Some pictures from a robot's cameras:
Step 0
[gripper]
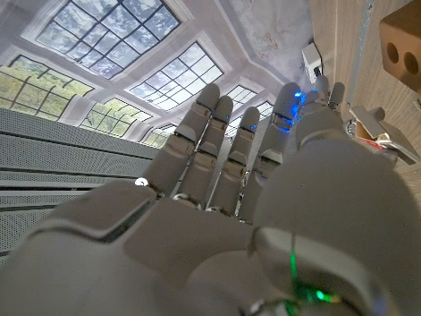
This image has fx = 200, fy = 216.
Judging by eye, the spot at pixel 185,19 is 49.9 cm from the camera.
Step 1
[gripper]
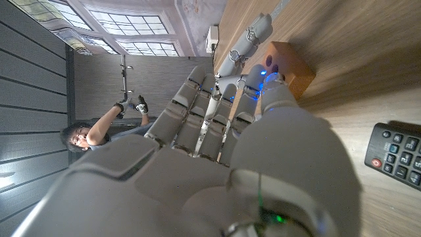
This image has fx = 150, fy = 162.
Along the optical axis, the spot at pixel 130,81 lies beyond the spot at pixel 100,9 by 141.3 cm.
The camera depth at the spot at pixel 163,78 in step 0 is 64.8 cm.
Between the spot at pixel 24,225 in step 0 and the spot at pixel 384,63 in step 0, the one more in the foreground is the spot at pixel 384,63 in step 0.
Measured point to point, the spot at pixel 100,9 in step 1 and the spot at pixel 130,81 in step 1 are 156.9 cm apart.
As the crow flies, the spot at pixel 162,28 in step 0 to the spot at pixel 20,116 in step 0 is 127.4 cm.
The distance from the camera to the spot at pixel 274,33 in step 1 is 33.5 cm.
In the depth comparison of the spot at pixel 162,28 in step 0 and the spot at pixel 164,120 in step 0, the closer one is the spot at pixel 162,28 in step 0.
